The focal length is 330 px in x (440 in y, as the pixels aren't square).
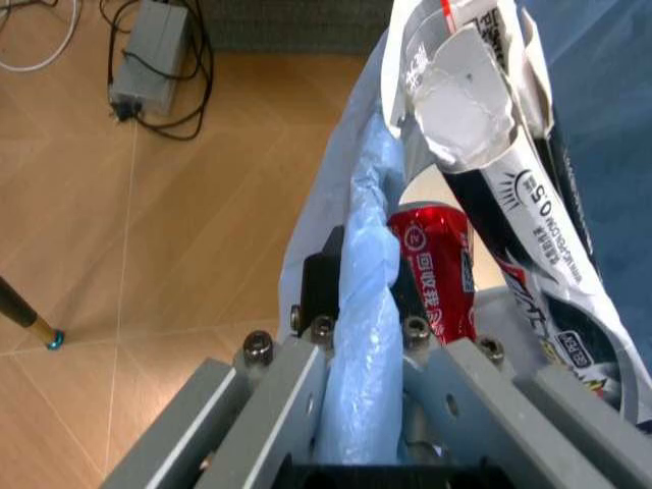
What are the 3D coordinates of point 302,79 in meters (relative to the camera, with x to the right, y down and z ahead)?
(-0.069, -0.364, 0.967)

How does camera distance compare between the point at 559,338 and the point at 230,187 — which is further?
the point at 230,187

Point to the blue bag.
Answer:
(367, 245)

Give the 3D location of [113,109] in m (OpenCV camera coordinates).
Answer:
(-0.544, -0.262, 0.840)

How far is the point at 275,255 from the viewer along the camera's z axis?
797 mm

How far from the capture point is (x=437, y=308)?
0.136 metres

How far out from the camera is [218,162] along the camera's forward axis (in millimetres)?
853

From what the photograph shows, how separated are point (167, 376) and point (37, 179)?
0.489 metres

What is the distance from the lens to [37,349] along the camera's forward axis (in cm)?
67.2

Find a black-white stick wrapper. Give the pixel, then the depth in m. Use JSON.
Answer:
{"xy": [529, 194], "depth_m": 0.078}

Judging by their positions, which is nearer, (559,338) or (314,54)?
(559,338)

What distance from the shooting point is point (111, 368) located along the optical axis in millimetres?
680

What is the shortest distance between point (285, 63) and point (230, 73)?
16.1 cm

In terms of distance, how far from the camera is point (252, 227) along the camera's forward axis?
0.810 m

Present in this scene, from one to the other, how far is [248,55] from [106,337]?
670 millimetres

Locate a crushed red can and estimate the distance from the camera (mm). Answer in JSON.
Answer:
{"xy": [435, 269], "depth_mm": 138}

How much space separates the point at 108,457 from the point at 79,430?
7.2cm

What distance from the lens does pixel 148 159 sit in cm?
83.0

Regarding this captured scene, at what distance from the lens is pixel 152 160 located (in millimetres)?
830

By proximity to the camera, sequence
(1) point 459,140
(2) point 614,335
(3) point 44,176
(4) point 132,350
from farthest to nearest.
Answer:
(3) point 44,176 → (4) point 132,350 → (2) point 614,335 → (1) point 459,140
